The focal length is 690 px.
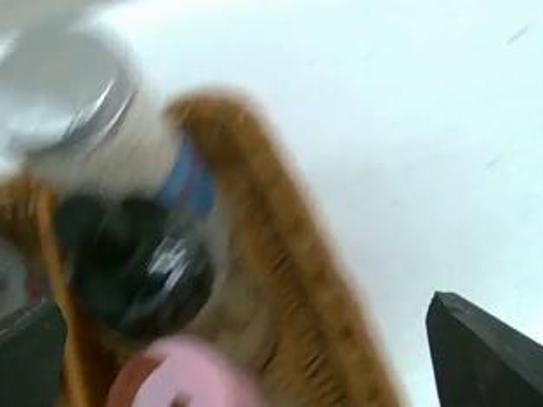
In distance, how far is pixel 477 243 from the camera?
1.166 feet

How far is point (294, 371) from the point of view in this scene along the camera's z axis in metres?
0.336

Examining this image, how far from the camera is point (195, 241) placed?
261 mm

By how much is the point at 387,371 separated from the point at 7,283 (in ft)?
0.579

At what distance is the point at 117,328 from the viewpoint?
10.09 inches

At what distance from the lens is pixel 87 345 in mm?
322

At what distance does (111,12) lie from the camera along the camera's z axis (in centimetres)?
50.9

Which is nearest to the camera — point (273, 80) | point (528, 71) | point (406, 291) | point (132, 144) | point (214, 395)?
point (214, 395)

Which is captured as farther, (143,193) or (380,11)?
(380,11)

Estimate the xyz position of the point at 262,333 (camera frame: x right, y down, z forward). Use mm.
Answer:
(-4, 63, 328)

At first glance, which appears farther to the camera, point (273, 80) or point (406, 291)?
point (273, 80)

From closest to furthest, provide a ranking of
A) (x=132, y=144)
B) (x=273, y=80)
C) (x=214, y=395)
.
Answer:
(x=214, y=395), (x=132, y=144), (x=273, y=80)

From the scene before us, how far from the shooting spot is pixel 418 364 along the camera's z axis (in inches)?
13.09

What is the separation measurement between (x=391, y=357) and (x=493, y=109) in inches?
6.13

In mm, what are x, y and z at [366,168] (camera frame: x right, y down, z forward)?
(54, -20, 392)

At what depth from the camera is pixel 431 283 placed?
35.1cm

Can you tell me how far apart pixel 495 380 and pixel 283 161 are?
235mm

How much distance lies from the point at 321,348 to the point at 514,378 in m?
0.245

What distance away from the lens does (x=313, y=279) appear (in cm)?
30.4

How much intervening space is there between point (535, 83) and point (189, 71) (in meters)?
0.218

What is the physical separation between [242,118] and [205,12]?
0.163 m

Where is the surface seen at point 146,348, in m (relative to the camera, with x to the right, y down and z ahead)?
(-0.048, 0.056, 0.261)

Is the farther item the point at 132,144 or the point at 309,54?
the point at 309,54
